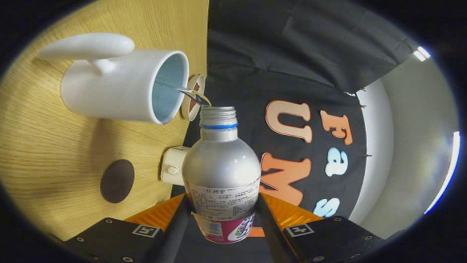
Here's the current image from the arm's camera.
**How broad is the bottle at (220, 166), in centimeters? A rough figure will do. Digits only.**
6

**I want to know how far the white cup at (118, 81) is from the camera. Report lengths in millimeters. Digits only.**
98

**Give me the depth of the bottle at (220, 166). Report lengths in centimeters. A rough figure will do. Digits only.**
11

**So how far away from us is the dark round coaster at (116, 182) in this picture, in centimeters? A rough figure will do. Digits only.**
24

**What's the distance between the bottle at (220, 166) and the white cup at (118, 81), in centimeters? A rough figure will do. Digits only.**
10

